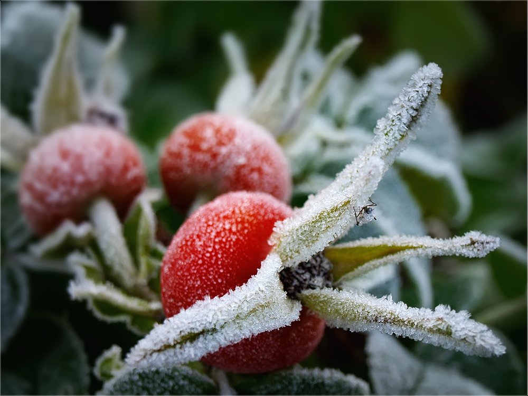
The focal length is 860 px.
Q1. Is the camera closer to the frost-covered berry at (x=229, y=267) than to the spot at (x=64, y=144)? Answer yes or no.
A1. yes

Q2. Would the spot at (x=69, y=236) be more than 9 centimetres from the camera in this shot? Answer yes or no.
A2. yes

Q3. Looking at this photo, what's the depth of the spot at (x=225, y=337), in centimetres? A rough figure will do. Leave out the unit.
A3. 9

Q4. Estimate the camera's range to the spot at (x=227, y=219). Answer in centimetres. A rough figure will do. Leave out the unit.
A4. 10

